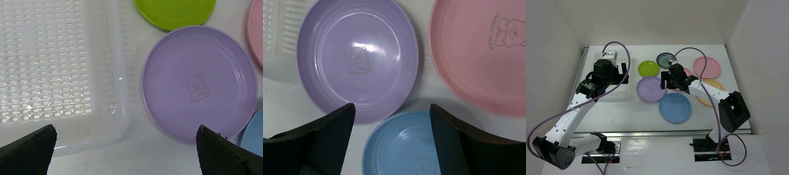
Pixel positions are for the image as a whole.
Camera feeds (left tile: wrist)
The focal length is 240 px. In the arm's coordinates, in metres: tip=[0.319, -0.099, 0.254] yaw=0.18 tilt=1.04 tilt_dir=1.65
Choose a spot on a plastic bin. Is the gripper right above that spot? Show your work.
Plastic bin: at (116, 75)
Where the gripper would land: (110, 133)
Gap right in the picture ≈ 0.007 m
Gap up in the picture ≈ 0.070 m
Picture right, in the arm's axes = (cos(yaw), sin(yaw)) = (cos(0.18), sin(0.18)) = (0.984, 0.179)
Picture up, in the arm's axes = (-sin(yaw), cos(yaw)) = (-0.179, 0.984)
Move = gap right · picture right + gap up · picture up = 0.007 · (0.984, 0.179) + 0.070 · (-0.179, 0.984) = (-0.006, 0.070) m
Target = tip + move = (0.319, -0.099) + (-0.006, 0.070) = (0.313, -0.029) m
Length of the move = √((-0.006)² + 0.070²) = 0.070 m
Lined up (within 0.02 m)? 0.070 ≥ 0.02, so no
